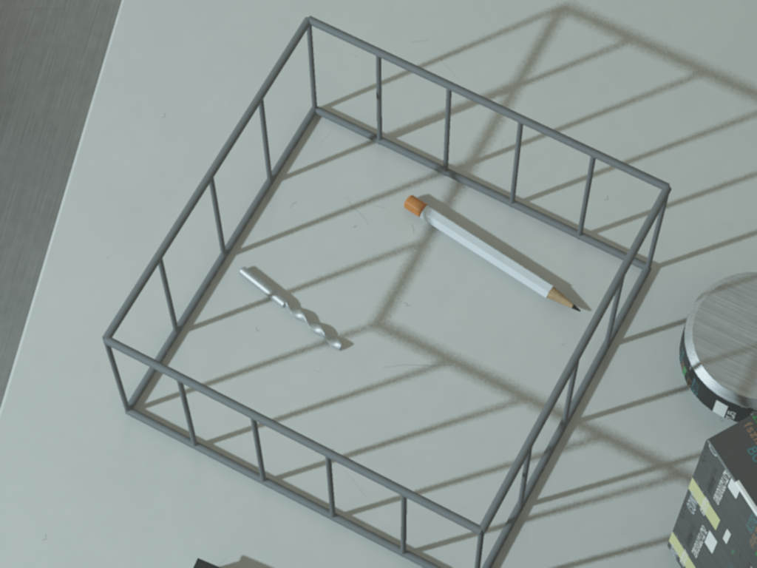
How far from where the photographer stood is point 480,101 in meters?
1.272

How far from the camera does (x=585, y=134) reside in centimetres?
138.9

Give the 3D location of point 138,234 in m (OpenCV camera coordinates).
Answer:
(-0.145, -0.030, 1.364)

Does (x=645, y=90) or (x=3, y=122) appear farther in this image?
(x=3, y=122)

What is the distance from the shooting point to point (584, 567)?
1.278 meters

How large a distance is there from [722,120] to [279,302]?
298mm

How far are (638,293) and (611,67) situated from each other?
0.156 m

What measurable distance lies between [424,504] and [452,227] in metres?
0.234

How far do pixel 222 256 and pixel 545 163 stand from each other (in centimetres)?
20.6

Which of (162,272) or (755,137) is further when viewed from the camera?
(755,137)

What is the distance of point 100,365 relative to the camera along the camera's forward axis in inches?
52.37

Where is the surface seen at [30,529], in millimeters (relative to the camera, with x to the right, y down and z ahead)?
(-199, 140, 1290)

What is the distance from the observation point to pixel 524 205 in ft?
4.476

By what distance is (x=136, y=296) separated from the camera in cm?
122.5

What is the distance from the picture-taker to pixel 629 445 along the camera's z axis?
130.8 centimetres

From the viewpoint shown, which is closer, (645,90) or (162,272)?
(162,272)

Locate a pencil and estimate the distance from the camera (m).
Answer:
(486, 251), 1.349 m

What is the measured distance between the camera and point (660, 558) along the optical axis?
50.41 inches
